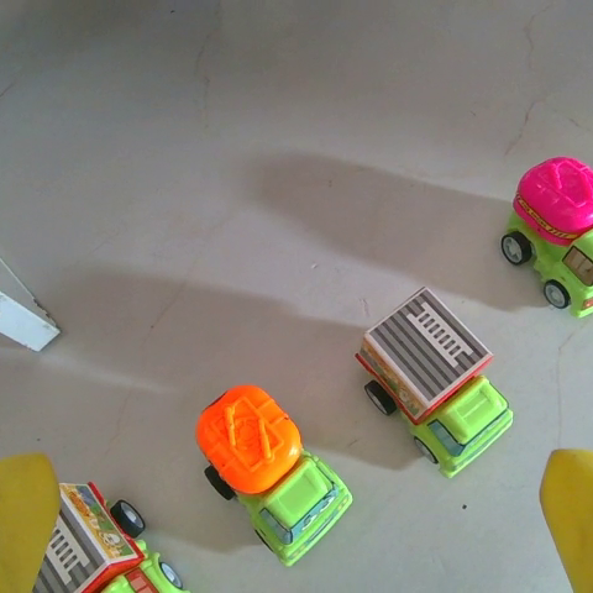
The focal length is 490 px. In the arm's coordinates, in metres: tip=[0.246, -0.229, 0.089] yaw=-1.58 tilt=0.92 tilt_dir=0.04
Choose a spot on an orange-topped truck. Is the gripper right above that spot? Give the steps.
Orange-topped truck: pixel (293, 497)
Where the gripper would land: (309, 496)
Error right in the picture ≈ -0.004 m
Error up in the picture ≈ -0.001 m
Picture right, in the arm's axes = (cos(yaw), sin(yaw)) = (cos(-1.58), sin(-1.58)) = (-0.009, -1.000)
Picture up, in the arm's axes = (-sin(yaw), cos(yaw)) = (1.000, -0.009)
Move = error right × picture right + error up × picture up = -0.004 × (-0.009, -1.000) + (-0.001) × (1.000, -0.009) = (-0.001, 0.004) m
Goal = tip + move = (0.246, -0.229) + (-0.001, 0.004) = (0.245, -0.225) m
Length of the move = √((-0.001)² + 0.004²) = 0.004 m
Lined up (within 0.02 m)? 0.004 < 0.02, so yes
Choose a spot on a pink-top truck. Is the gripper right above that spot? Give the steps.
Pink-top truck: pixel (583, 250)
Where the gripper would land: (309, 496)
Error right in the picture ≈ 0.093 m
Error up in the picture ≈ 0.074 m
Picture right, in the arm's axes = (cos(yaw), sin(yaw)) = (cos(-1.58), sin(-1.58)) = (-0.009, -1.000)
Picture up, in the arm's axes = (-sin(yaw), cos(yaw)) = (1.000, -0.009)
Move = error right × picture right + error up × picture up = 0.093 × (-0.009, -1.000) + 0.074 × (1.000, -0.009) = (0.073, -0.094) m
Goal = tip + move = (0.246, -0.229) + (0.073, -0.094) = (0.319, -0.323) m
Length of the move = √(0.073² + (-0.094)²) = 0.119 m
Lined up (within 0.02 m)? 0.119 ≥ 0.02, so no
